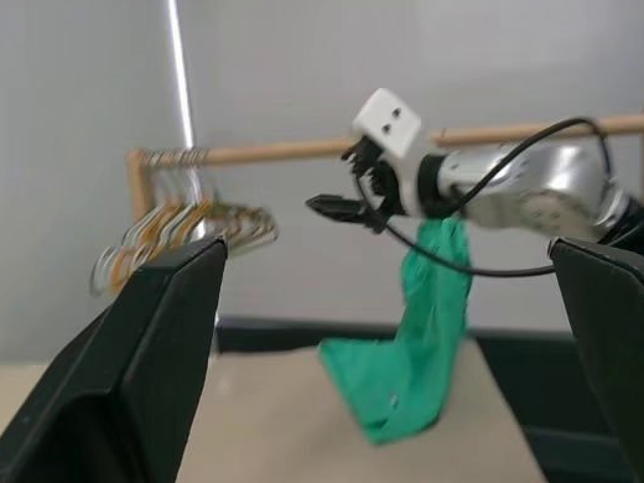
Which of the two, the shorts at (424, 339) or the point at (175, 47), is further from the camera? -> the point at (175, 47)
How far off is the shorts at (424, 339) from the point at (467, 396)? -> 8.6 cm
Distance to the point at (429, 321) exceeds distance to the point at (639, 278) by how much? -> 52.9 cm
Can you tell how far the point at (151, 389) is from the camera? -> 6.8 cm
Give me the depth of the point at (204, 245). -> 9.4 cm
Is the distance from the camera to the point at (467, 396) smaller than the distance from the camera to the point at (222, 217)? -> yes
Q: distance between the point at (175, 47) and the point at (204, 245)? -> 132.7 cm
Say how far the point at (429, 321) is from the point at (151, 389). -> 56.4 cm
